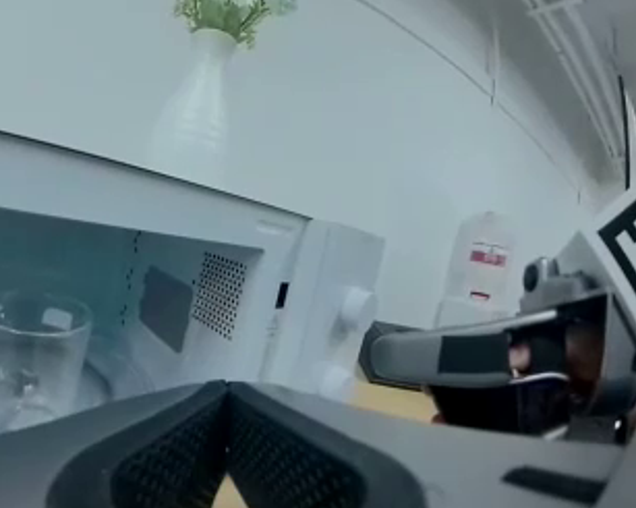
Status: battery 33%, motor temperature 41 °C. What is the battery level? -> 33%
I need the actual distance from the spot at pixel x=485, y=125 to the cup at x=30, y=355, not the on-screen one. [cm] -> 241.7
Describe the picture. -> A wrist or gripper camera looks at an open white microwave with a clear glass cup inside and a white vase of greenery above it, with another gripper at the right.
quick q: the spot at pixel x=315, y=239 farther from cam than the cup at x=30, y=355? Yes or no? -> yes
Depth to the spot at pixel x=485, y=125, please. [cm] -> 196.6
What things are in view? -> An open microwave, a clear glass cup, a white vase with greenery, a clear container with a red label, and dark gripper parts.
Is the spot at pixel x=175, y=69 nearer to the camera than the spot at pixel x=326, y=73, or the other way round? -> spot at pixel x=175, y=69
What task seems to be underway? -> Using a microwave with a glass cup
